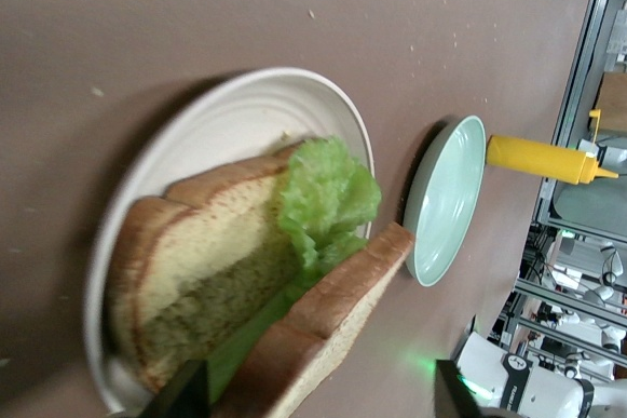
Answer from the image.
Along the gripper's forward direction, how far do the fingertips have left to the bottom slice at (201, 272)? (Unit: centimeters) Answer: 3.2 centimeters in the pointing direction.
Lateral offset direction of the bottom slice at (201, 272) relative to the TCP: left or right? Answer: For the bottom slice at (201, 272), it's left.
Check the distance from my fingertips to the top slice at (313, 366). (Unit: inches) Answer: Approximately 0.2 inches.
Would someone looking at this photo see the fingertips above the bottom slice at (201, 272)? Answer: No.
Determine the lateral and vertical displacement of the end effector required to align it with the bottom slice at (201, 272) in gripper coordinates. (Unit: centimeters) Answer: It's 5.8 centimeters left and 3.2 centimeters up.
